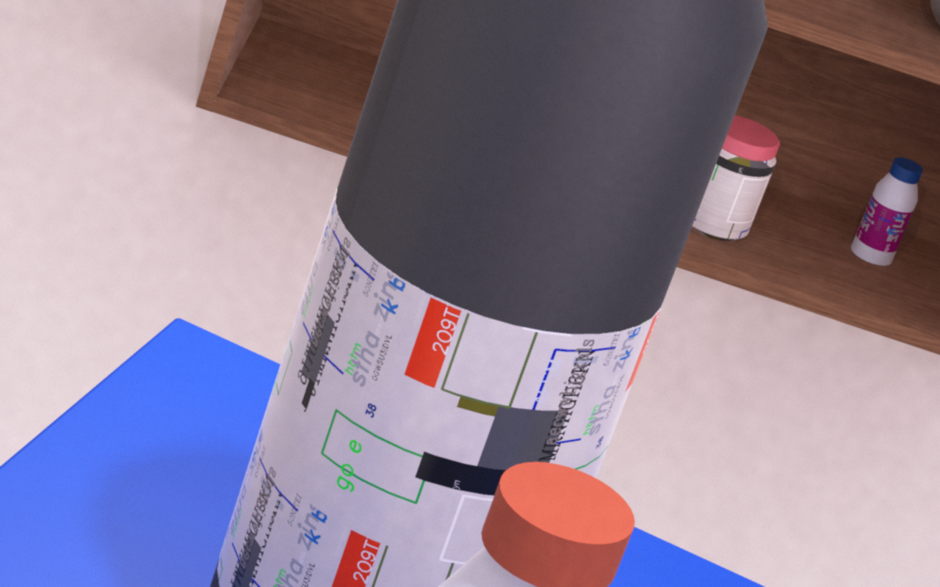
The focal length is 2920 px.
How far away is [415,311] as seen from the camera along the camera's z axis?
0.71m

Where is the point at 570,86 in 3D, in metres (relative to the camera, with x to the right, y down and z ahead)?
(0.023, -0.048, 0.678)

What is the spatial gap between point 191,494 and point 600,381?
0.677 ft

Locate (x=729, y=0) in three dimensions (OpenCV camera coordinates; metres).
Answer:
(0.061, -0.069, 0.687)

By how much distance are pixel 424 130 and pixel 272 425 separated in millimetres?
103

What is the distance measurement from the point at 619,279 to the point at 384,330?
5.9 cm

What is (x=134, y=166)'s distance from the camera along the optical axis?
2.59 m

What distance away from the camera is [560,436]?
729 mm

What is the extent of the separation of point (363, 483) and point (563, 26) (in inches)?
5.25

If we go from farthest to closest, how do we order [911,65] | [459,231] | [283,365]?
[911,65] > [283,365] > [459,231]

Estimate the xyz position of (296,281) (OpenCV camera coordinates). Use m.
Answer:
(-0.148, -0.010, 2.496)

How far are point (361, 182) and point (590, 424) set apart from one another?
85mm

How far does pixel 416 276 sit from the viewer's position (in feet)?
2.32

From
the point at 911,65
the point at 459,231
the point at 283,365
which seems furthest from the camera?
the point at 911,65

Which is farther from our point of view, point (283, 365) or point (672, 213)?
point (283, 365)

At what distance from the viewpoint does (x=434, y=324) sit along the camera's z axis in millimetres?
709

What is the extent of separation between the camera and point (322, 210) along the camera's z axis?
8.636 feet

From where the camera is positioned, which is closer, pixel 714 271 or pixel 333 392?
pixel 333 392

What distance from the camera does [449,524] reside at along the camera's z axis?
0.73 meters

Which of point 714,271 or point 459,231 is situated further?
point 714,271

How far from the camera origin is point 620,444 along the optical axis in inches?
95.21

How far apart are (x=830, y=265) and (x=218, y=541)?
2.00 metres

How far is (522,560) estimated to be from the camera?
23.94 inches
